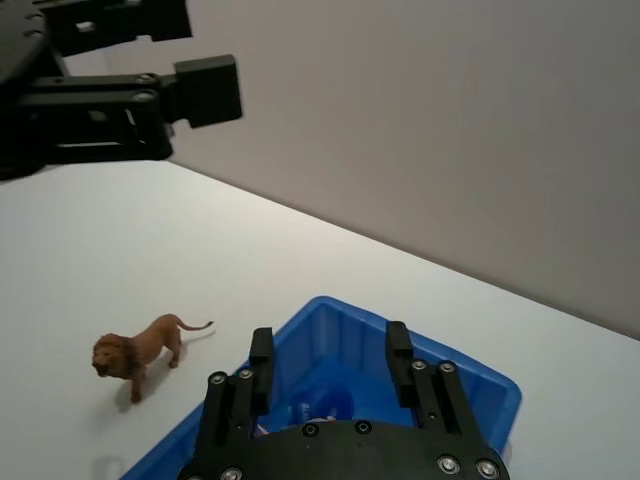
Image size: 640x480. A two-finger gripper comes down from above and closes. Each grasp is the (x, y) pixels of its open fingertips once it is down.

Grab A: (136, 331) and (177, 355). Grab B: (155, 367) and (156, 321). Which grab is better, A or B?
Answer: A

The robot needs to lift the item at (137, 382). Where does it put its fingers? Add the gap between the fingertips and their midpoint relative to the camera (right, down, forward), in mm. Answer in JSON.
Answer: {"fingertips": [[136, 326], [150, 378]], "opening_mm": 65, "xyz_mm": [-156, 98, 347]}

